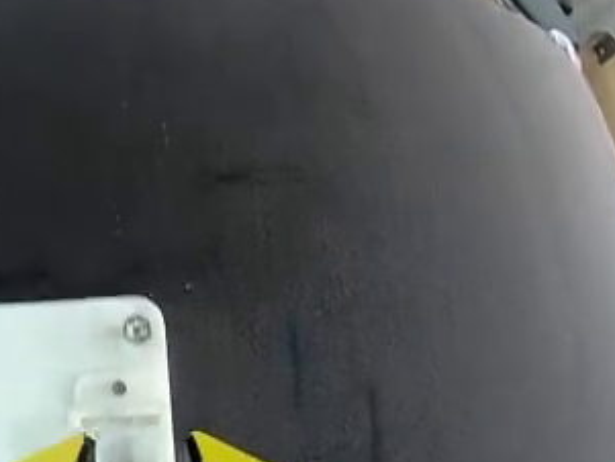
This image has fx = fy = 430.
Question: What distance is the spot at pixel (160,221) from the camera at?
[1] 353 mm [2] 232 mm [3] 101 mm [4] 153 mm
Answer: [4]

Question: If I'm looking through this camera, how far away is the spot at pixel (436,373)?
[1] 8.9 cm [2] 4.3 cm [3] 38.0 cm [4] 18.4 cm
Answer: [4]

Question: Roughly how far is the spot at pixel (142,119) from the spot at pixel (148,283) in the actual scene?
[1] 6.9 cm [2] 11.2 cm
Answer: [1]

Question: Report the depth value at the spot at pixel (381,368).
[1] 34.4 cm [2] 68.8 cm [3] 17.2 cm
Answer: [3]

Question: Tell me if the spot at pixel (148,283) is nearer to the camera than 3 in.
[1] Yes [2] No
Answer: [2]

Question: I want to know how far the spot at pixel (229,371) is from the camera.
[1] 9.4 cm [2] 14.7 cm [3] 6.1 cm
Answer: [2]

